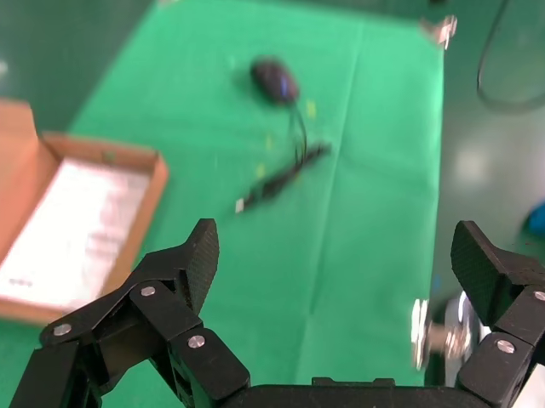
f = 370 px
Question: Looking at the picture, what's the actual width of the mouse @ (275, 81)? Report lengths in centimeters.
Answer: about 5.3 centimetres

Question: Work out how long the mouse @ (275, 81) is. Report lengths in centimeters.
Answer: about 9.0 centimetres

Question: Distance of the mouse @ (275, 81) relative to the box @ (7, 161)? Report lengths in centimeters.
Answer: about 37.8 centimetres

